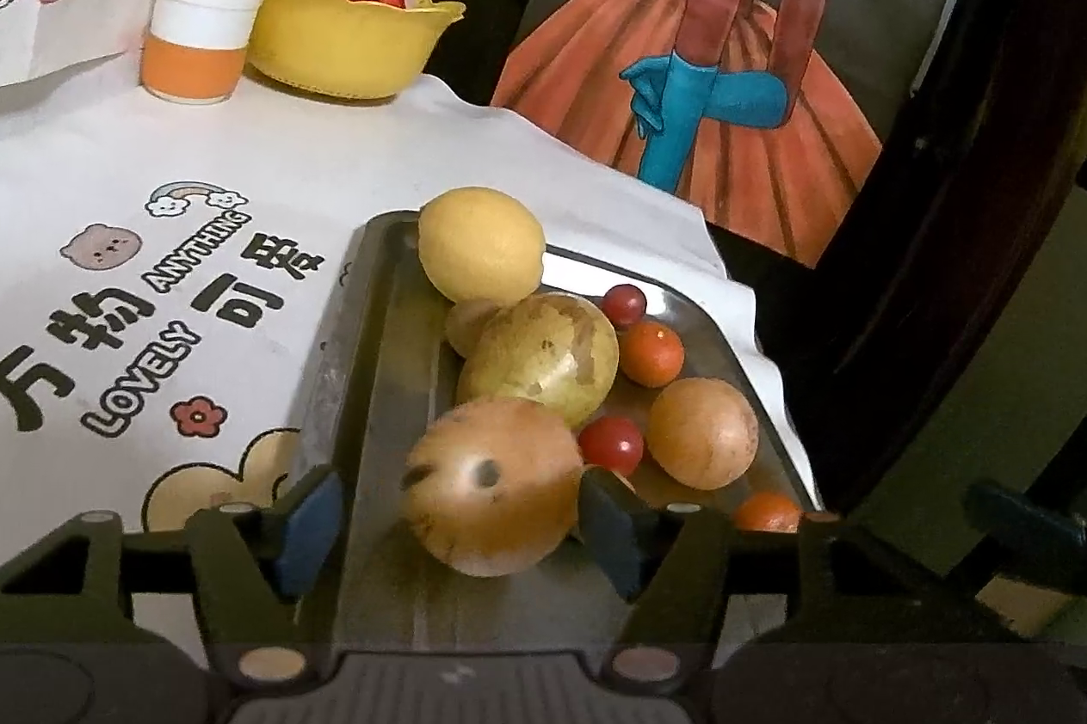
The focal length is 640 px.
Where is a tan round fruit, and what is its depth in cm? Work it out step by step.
Location: (479, 242)
Edges: (418, 241), (544, 250)
Apparent size = sqrt((544 - 418)^2 + (250 - 241)^2) = 126 px
Real size ≈ 5.9 cm
Depth = focal length * real size / apparent size = 640 * 5.9 / 126 = 30.0 cm
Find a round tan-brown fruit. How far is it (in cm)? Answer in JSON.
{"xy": [489, 487], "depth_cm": 13.3}
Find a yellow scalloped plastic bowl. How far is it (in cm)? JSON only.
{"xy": [317, 40], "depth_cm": 45.9}
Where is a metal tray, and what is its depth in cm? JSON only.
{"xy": [384, 371], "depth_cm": 25.0}
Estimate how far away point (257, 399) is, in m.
0.214
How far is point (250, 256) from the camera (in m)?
0.287
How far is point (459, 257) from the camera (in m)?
0.285
